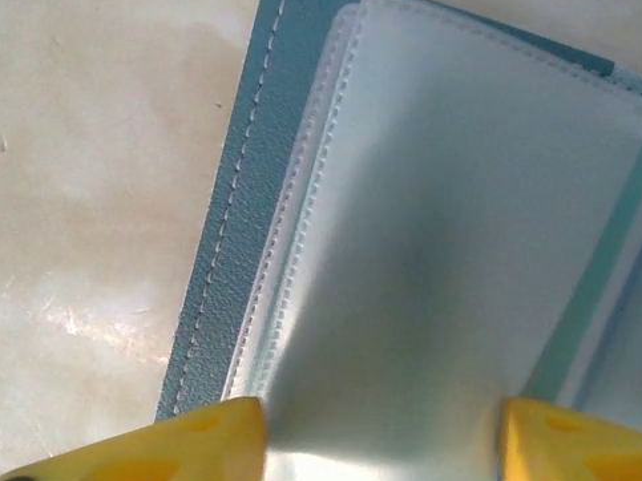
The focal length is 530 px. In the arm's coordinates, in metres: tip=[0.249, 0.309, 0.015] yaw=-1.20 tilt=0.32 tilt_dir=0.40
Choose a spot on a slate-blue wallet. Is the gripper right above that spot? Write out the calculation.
Slate-blue wallet: at (241, 168)
Where the gripper would land: (383, 423)
Error right in the picture: about -0.023 m
Error up in the picture: about 0.045 m
Picture right, in the arm's axes = (cos(yaw), sin(yaw)) = (cos(-1.20), sin(-1.20)) = (0.362, -0.932)
Picture up, in the arm's axes = (-sin(yaw), cos(yaw)) = (0.932, 0.362)
Move = error right * picture right + error up * picture up = -0.023 * (0.362, -0.932) + 0.045 * (0.932, 0.362) = (0.034, 0.038) m
New position = tip + move = (0.249, 0.309) + (0.034, 0.038) = (0.283, 0.347) m
Length of the move = sqrt(0.034^2 + 0.038^2) = 0.051 m
Lined up (within 0.02 m)? 0.051 >= 0.02, so no
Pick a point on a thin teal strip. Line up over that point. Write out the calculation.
Thin teal strip: at (606, 261)
Where the gripper would land: (383, 423)
Error right in the picture: about 0.038 m
Error up in the picture: about 0.029 m
Picture right, in the arm's axes = (cos(yaw), sin(yaw)) = (cos(-1.20), sin(-1.20)) = (0.362, -0.932)
Picture up, in the arm's axes = (-sin(yaw), cos(yaw)) = (0.932, 0.362)
Move = error right * picture right + error up * picture up = 0.038 * (0.362, -0.932) + 0.029 * (0.932, 0.362) = (0.041, -0.025) m
New position = tip + move = (0.249, 0.309) + (0.041, -0.025) = (0.290, 0.284) m
Length of the move = sqrt(0.041^2 + (-0.025)^2) = 0.048 m
Lined up before the move (within 0.02 m)? 0.048 >= 0.02, so no
